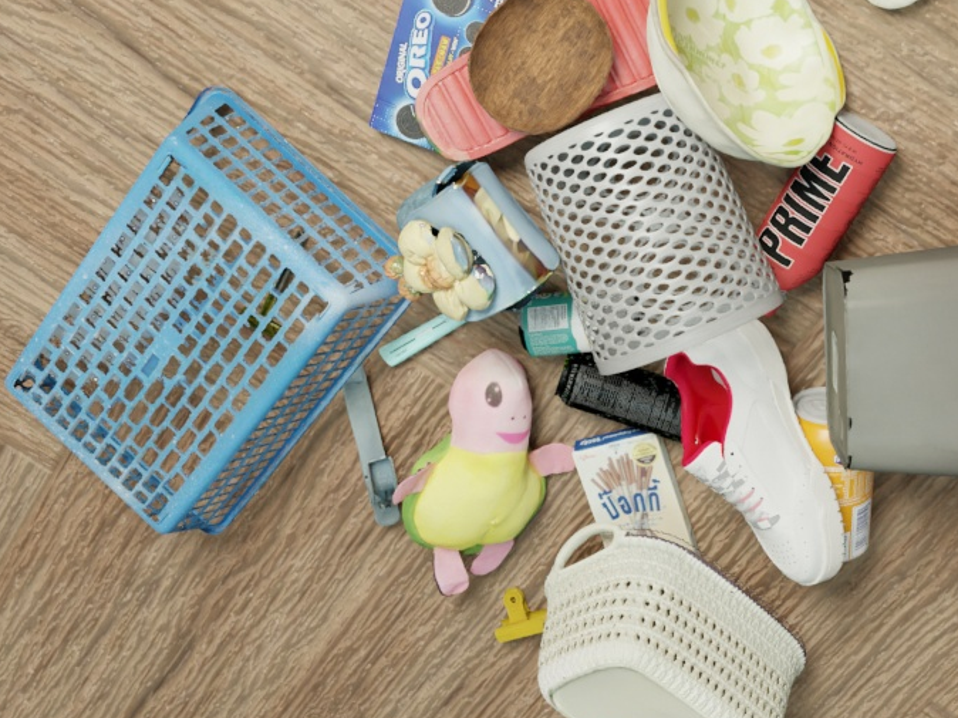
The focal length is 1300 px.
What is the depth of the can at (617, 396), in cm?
115.4
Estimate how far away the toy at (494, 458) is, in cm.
118.5
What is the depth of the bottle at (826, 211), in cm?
106.6
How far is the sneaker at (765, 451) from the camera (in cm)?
108.7
